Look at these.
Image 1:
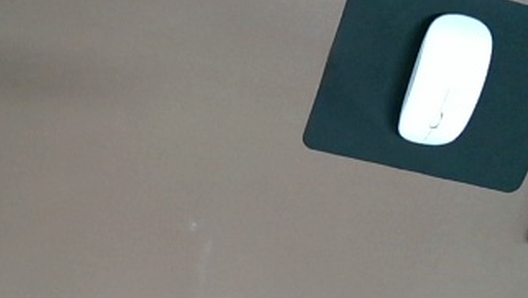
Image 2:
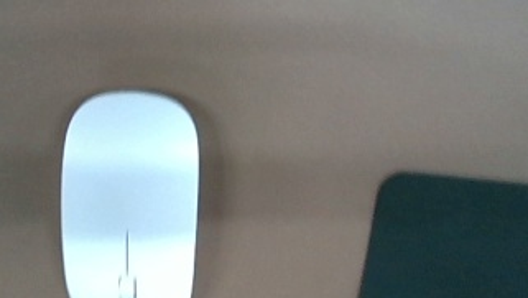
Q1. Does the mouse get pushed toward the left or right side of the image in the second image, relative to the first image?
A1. left

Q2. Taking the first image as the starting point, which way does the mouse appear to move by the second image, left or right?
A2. left

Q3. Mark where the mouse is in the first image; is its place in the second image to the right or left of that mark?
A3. left

